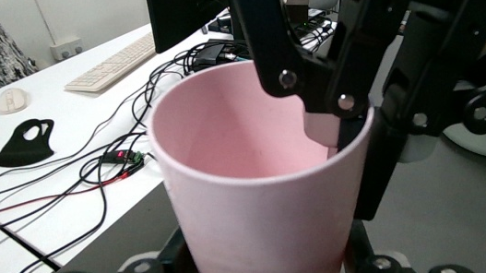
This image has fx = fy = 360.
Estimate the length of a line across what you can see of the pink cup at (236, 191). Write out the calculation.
Physical span ~ 6.2 cm
Edges: (165, 177), (353, 215)
Span in the image = sqrt((353 - 165)**2 + (215 - 177)**2) = 192 px
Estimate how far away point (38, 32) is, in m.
2.027
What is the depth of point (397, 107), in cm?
12.2
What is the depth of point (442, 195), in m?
0.695
